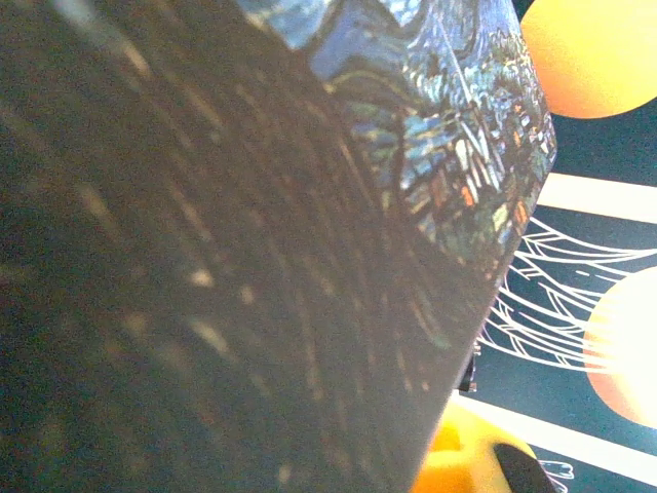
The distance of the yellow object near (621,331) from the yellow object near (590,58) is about three hundred forty-four millimetres.
